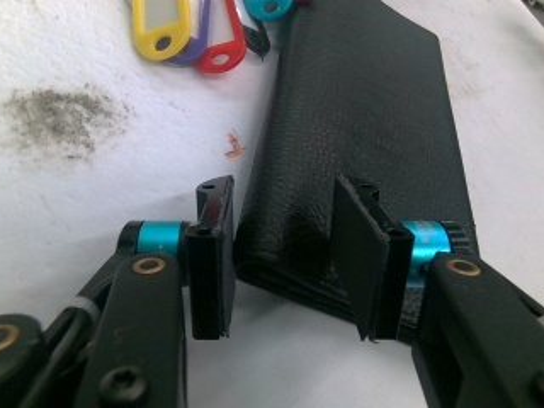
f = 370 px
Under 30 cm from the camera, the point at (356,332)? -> Yes.
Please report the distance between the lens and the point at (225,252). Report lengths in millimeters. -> 75 mm.
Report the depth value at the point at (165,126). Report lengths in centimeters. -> 12.3 cm from the camera.
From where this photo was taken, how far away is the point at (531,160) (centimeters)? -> Its depth is about 26.6 cm.
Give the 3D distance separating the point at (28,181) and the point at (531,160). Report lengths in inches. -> Looks like 11.9 in.
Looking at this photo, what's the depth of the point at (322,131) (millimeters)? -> Estimated at 141 mm.
